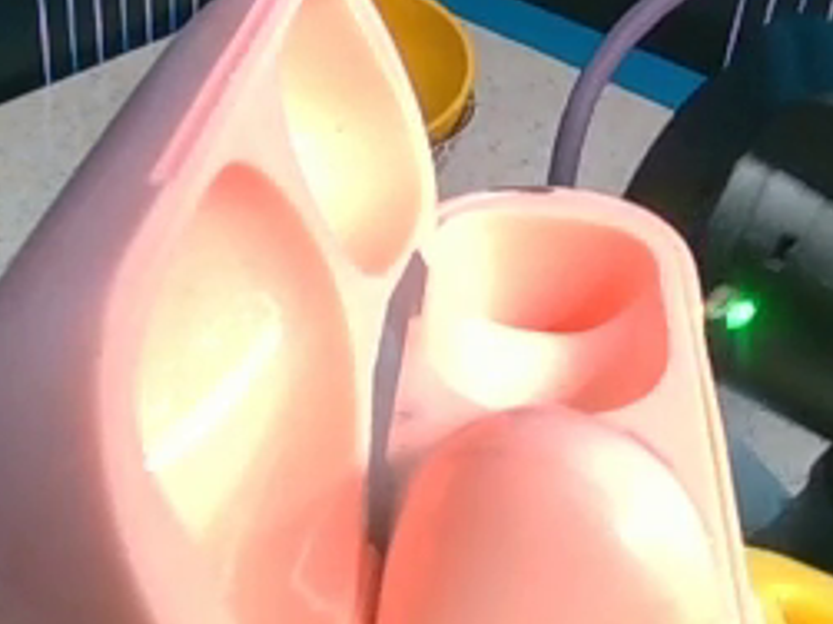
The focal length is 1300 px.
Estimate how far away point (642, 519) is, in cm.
5.4
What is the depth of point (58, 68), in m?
0.709
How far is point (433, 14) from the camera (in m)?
0.622
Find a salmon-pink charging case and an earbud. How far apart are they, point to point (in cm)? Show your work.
Salmon-pink charging case: pixel (151, 423), depth ≈ 5.1 cm
Earbud: pixel (549, 572), depth ≈ 5.4 cm
Difference in the image plane ≈ 1.7 cm
Depth difference = 5.4 − 5.1 = 0.3 cm
Total distance = √(difference in the image plane² + depth difference²) = √(1.7² + 0.3²) = 1.7 cm
